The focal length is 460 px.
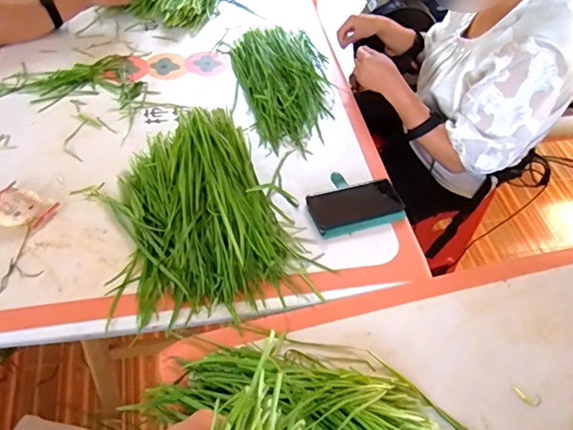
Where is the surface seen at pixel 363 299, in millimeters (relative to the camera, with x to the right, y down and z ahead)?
(122, 135, 746)

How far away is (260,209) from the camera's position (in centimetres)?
77.0

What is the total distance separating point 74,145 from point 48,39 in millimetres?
377

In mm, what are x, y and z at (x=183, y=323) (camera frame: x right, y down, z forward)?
(-155, 162, 689)

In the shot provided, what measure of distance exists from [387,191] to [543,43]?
369 mm

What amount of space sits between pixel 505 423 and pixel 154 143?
0.71 m

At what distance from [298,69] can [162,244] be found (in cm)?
53.4

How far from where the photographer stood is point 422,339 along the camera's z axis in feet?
2.32

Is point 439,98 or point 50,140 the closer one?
point 50,140

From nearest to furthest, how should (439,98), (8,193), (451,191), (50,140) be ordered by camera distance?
(8,193), (50,140), (439,98), (451,191)

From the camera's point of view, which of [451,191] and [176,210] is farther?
[451,191]

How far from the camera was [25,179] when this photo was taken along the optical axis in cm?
81.9

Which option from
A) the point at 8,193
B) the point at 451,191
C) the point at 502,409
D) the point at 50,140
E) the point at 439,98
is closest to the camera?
the point at 502,409

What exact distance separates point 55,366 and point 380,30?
134.2 centimetres

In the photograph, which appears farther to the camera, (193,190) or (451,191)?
(451,191)

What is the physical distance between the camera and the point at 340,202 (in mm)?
843

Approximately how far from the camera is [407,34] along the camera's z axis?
1237 millimetres

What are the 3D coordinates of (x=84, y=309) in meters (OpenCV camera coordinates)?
(-0.303, 0.141, 0.679)

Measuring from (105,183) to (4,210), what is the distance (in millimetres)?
169

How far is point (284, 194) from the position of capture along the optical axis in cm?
85.1

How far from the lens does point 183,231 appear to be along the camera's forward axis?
2.349ft

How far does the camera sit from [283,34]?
1.10m

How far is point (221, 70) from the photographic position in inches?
42.33
